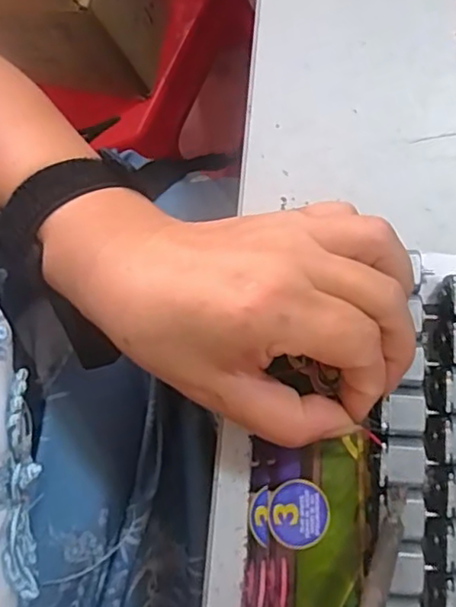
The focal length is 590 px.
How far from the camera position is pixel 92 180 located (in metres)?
0.260

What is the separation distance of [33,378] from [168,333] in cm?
16.7

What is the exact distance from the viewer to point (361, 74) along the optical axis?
0.274m

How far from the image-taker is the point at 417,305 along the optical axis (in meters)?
0.253

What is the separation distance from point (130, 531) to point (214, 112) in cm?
45.8

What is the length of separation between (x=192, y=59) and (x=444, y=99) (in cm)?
44.0

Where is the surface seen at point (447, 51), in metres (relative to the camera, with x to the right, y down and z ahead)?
(0.112, -0.129, 0.269)

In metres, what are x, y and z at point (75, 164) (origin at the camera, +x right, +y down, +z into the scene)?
(-0.066, -0.064, 0.265)

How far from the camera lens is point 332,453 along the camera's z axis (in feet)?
0.893

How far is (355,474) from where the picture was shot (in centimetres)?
26.9

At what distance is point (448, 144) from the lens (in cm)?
26.8

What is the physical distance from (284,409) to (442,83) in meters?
0.176

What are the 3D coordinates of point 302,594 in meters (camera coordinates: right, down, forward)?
(0.034, 0.116, 0.273)

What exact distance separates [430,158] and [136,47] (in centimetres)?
37.1

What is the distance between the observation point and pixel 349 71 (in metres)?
0.275

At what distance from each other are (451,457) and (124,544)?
23.9cm

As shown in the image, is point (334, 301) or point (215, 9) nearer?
point (334, 301)

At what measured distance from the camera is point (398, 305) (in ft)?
0.718

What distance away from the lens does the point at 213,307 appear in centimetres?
21.2
